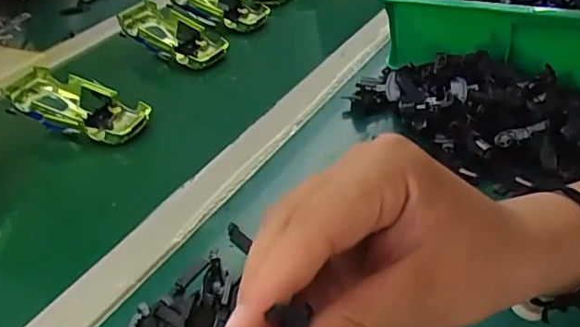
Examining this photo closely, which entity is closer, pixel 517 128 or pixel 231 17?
pixel 517 128

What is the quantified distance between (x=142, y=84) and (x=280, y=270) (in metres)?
0.54

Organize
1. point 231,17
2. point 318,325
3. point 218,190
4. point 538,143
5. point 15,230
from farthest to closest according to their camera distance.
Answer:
point 231,17
point 15,230
point 218,190
point 538,143
point 318,325

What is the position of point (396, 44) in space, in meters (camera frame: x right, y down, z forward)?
(0.102, -0.113, 0.522)

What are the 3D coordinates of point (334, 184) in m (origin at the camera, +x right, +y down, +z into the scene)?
(0.014, 0.007, 0.173)

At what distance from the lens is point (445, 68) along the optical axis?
1.501ft

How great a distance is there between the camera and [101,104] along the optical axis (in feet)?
1.83

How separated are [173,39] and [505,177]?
1.412 feet

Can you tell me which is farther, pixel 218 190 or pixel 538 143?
pixel 218 190

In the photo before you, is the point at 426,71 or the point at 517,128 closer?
the point at 517,128

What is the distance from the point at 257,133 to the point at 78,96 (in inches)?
7.49

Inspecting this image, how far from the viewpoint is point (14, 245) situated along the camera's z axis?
0.48 meters

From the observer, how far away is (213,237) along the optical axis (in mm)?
391

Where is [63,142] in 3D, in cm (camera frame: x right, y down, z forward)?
(-21.2, -2.0, 54.6)

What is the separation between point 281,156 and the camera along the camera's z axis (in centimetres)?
46.0

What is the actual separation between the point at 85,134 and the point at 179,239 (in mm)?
186

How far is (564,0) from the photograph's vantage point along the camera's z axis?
55.2cm

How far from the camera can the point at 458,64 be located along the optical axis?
447 mm

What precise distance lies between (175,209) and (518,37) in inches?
12.27

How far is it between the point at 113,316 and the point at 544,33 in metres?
0.38

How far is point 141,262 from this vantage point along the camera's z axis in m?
0.38

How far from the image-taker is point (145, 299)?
351 mm

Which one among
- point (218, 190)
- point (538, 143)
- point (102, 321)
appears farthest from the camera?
point (218, 190)
